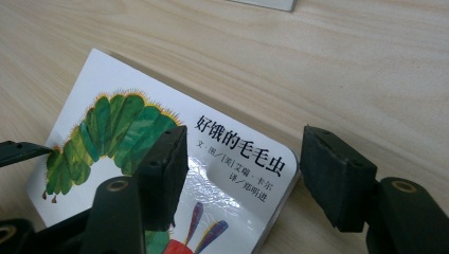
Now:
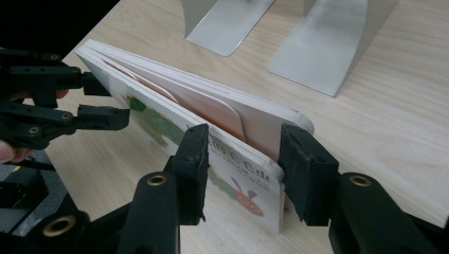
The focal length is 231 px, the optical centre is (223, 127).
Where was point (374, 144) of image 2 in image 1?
[359, 77]
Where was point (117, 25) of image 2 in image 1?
out of view
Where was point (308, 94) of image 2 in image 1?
[252, 16]
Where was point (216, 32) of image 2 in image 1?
out of view
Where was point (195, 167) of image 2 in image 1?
on the gripper
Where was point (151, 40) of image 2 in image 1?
out of view
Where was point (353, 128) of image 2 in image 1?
[324, 57]
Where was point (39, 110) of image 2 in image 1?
moved
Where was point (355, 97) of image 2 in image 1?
[324, 4]
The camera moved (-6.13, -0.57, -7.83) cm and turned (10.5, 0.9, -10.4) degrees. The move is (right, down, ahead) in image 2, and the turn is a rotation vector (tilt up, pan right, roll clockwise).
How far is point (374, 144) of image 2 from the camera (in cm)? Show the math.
Same point in image 1: (359, 77)
Lens distortion: small
Corrected for the turn = (359, 77) rotated by (-10.5, -0.9, 10.4) degrees = (355, 144)
Parallax in x = 355 - 374 = -19 px
Pixels from centre = 355 - 223 = 132 px
Depth = (focal length * move right - pixels from centre * move ahead) / parallax = (231 * (-6.13) - 132 * (-7.83)) / (-19) = (-1416.03 - (-1033.56)) / (-19) = -382.47 / (-19) = 20.1 cm
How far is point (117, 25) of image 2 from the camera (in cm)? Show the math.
Same point in image 1: out of view, so can't triangulate
Depth by eye ≈ 40.6 cm
